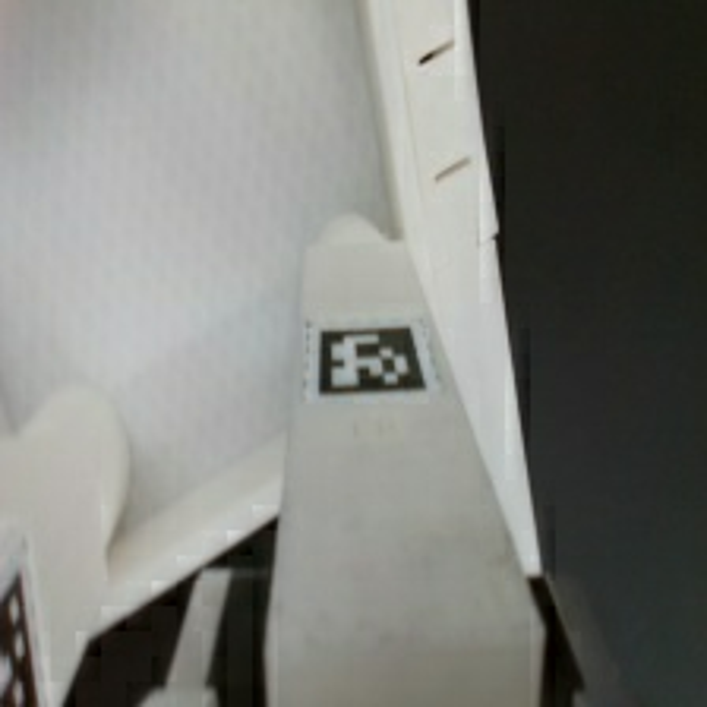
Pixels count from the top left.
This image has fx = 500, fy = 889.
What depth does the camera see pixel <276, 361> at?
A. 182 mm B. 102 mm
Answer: A.
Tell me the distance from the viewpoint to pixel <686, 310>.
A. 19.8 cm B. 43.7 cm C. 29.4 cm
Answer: A.
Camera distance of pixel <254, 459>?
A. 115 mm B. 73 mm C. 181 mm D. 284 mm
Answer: C.
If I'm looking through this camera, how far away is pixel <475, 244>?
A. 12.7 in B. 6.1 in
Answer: B.
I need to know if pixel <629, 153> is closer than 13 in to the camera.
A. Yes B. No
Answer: A.
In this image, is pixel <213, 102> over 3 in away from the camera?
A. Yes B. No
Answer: A.
